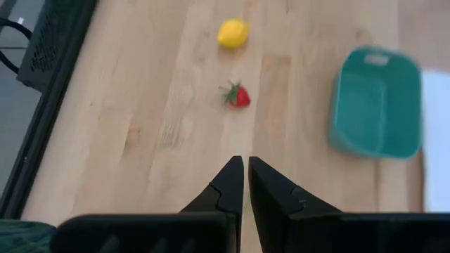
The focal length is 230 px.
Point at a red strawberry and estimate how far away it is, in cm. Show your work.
Location: (236, 95)
Edges: (236, 107), (238, 81)
Span in the image = √((238 - 236)² + (107 - 81)²) = 26 px
Real span ≈ 3.8 cm
Distance from the camera = focal length · real span / span in the image = 230 · 3.8 / 26 = 33.6 cm
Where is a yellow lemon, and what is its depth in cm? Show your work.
Location: (233, 31)
Edges: (218, 33), (248, 33)
Span in the image = 248 - 218 = 30 px
Real span ≈ 4.8 cm
Distance from the camera = focal length · real span / span in the image = 230 · 4.8 / 30 = 36.8 cm
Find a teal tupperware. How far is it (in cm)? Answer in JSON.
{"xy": [375, 109], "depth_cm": 35.8}
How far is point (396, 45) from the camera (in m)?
0.393
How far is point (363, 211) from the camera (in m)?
0.323
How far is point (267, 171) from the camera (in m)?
0.088
